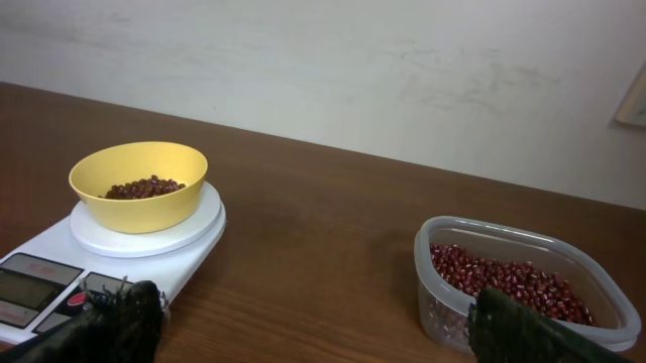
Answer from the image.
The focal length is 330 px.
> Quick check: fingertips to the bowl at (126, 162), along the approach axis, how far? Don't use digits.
twenty-six centimetres
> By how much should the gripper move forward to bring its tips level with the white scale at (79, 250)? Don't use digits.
seventeen centimetres
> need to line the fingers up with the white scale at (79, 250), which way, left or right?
left
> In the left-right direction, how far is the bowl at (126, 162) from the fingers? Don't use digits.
twenty-one centimetres left
